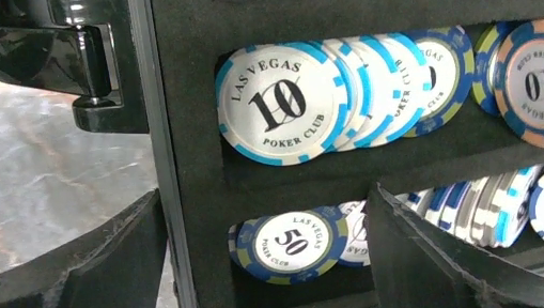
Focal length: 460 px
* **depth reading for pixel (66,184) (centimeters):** 17
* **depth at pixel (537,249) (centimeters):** 17
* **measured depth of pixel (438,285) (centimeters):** 8
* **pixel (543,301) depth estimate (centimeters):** 6
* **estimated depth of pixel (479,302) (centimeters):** 7
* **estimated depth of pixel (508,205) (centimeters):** 16
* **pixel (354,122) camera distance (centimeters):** 13
